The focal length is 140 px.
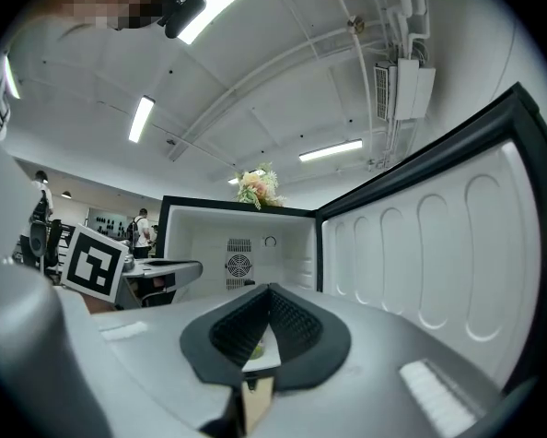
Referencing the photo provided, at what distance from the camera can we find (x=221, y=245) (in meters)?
0.48

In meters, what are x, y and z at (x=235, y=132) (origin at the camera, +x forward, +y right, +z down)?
(2.718, -0.842, -1.927)

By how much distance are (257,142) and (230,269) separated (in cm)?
332.4

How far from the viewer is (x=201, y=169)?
4001 millimetres

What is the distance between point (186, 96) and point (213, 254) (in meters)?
2.97

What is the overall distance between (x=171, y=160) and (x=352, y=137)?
15.557 ft

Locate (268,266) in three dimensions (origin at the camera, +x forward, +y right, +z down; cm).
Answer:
(51.9, -1.9, 18.4)

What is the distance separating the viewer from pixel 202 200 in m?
0.29

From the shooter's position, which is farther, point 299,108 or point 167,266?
point 299,108

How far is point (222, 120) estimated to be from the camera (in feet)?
7.59

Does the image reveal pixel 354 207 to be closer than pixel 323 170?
Yes

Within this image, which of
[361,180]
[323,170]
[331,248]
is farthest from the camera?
[323,170]

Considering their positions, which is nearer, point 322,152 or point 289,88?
point 289,88

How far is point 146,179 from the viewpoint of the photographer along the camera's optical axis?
273.8cm

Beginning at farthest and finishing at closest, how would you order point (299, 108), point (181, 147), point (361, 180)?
point (361, 180), point (181, 147), point (299, 108)

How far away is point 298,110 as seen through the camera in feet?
7.20

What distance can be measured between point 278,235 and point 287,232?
55 millimetres

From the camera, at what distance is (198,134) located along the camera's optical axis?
2.54m

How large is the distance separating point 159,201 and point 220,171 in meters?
2.06

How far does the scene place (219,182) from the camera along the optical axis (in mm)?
4601

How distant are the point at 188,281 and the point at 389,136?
370.5 cm

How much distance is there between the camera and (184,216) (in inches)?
11.68

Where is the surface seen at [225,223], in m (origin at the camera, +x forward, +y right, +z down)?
(0.402, -0.144, 0.014)
